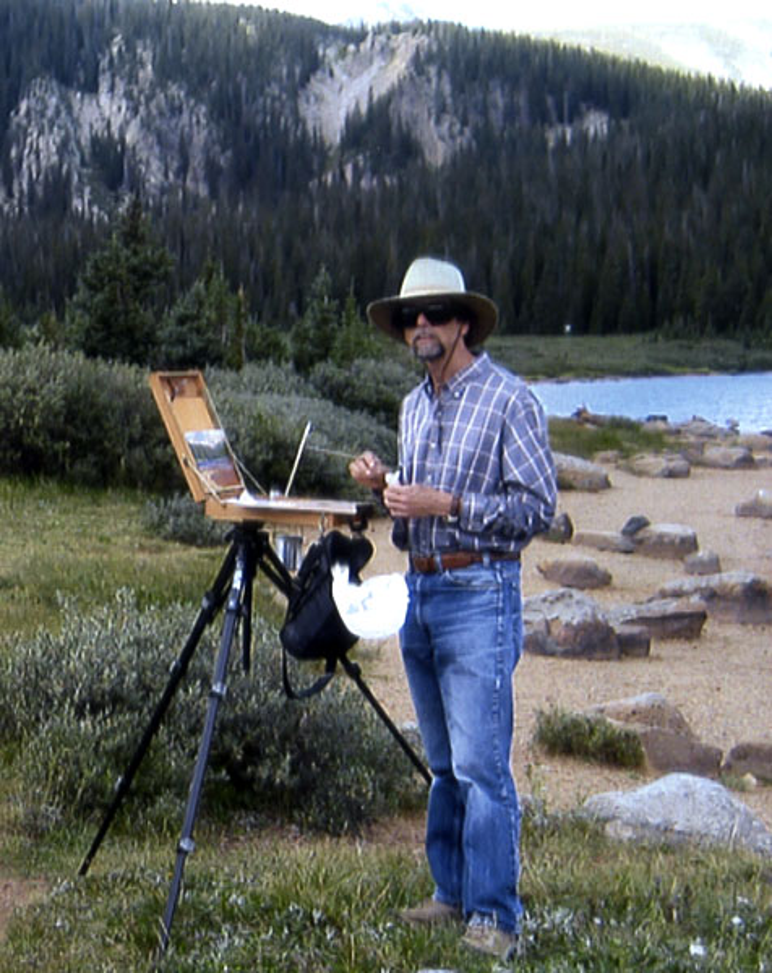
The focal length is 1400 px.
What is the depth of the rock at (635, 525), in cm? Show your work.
Endpoints: (621, 534), (646, 517)
True span ≈ 40.0 cm
Span in pixels = √((646 - 621)² + (534 - 517)²) = 30 px
Distance from the camera = focal length × true span / span in pixels = 1400 × 40.0 / 30 = 1866.7 cm
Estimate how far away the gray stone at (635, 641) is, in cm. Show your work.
Endpoints: (616, 640), (651, 640)
True span ≈ 29.2 cm
Span in pixels = 651 - 616 = 35 px
Distance from the camera = focal length × true span / span in pixels = 1400 × 29.2 / 35 = 1168.0 cm
